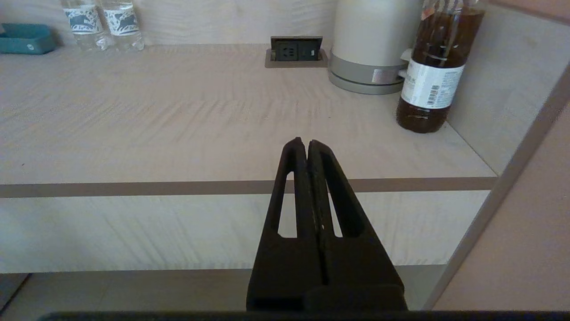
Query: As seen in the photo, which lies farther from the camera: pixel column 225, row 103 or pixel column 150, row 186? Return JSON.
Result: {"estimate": "pixel column 225, row 103"}
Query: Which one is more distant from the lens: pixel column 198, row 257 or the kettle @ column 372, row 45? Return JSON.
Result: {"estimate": "kettle @ column 372, row 45"}
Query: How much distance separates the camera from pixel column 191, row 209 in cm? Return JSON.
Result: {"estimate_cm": 32.0}
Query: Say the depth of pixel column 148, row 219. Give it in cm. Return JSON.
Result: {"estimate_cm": 32.8}
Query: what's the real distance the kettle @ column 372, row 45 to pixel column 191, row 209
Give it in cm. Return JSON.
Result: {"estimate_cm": 34.5}
